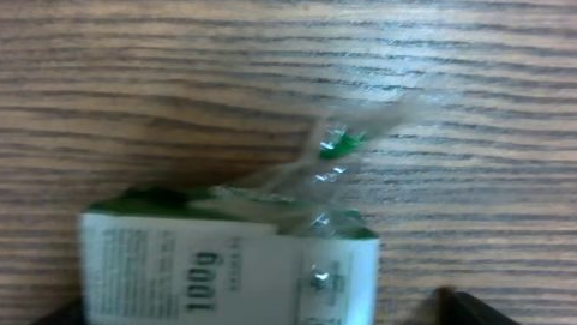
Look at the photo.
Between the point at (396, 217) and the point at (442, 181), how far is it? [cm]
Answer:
1.4 cm
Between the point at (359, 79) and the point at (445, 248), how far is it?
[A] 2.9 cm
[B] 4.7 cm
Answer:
B
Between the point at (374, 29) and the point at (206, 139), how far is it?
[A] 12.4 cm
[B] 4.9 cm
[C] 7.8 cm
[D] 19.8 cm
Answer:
B
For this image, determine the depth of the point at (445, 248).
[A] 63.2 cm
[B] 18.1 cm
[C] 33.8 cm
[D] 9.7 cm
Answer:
D
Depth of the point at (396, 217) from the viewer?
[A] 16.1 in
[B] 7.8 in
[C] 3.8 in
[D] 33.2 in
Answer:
C
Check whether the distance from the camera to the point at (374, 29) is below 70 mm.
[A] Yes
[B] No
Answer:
B
